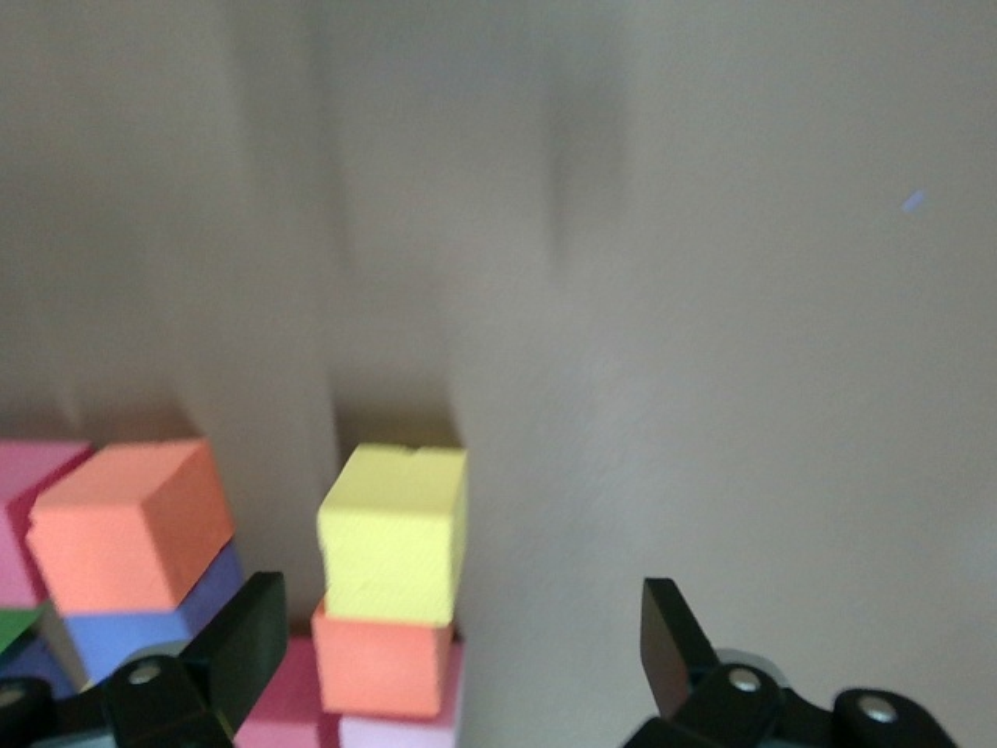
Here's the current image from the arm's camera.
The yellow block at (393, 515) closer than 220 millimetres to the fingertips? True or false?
True

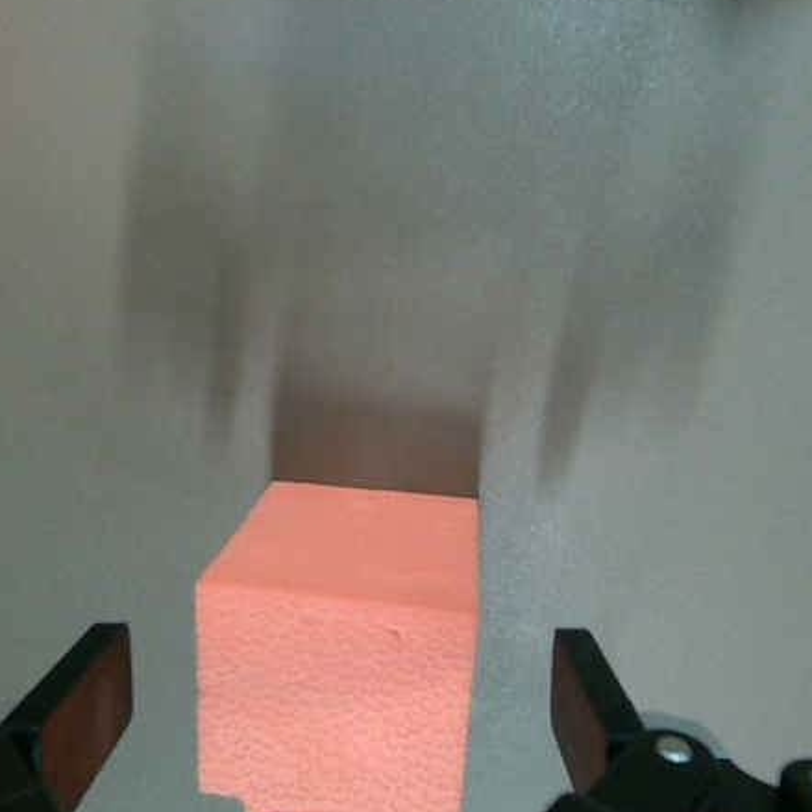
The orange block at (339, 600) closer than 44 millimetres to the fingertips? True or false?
True

